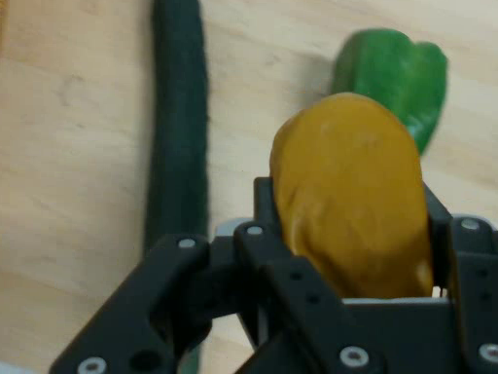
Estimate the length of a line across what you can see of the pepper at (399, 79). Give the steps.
True size ~ 7.0 cm
Opposite edges: (345, 42), (442, 108)
Size in pixels = sqrt((442 - 345)**2 + (108 - 42)**2) = 117 px
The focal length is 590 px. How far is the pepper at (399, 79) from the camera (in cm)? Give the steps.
Depth = focal length * true size / size in pixels = 590 * 7.0 / 117 = 35.3 cm
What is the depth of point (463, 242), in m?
0.14
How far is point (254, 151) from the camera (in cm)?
37.9
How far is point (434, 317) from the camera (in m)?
0.11
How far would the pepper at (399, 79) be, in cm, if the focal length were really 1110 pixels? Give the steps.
Depth = focal length * true size / size in pixels = 1110 * 7.0 / 117 = 66.4 cm
